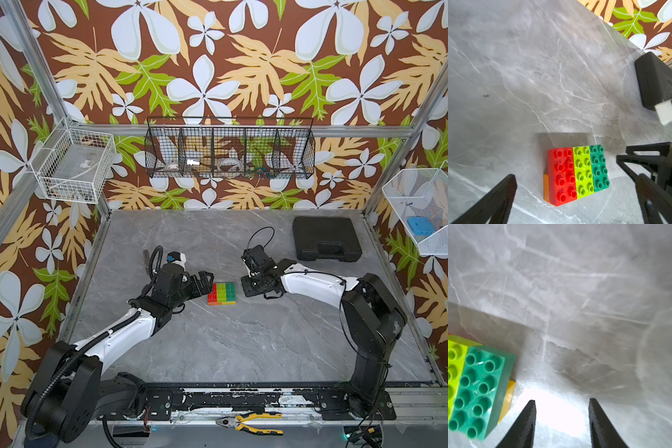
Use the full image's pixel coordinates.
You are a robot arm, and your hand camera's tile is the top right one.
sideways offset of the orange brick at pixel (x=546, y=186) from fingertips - Left 4.2cm.
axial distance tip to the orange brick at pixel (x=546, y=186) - 5.1cm.
